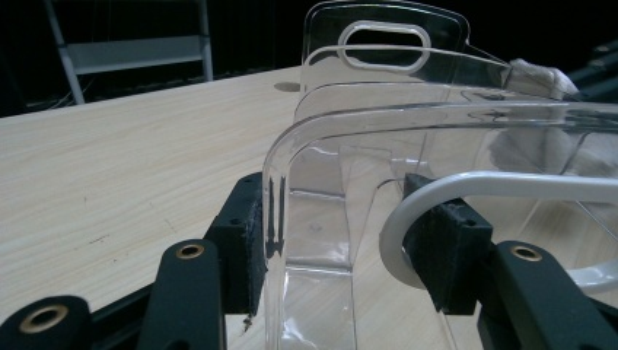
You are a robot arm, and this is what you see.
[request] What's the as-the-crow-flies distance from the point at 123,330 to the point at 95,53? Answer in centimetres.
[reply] Approximately 198.2 centimetres.
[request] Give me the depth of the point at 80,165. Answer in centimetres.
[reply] The depth is 28.8 centimetres.
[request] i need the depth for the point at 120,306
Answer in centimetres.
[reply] About 6.2 centimetres.
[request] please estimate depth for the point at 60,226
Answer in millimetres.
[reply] Around 223 millimetres.
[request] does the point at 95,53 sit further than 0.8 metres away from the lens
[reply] yes
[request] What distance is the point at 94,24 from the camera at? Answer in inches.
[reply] It's about 63.2 inches away.
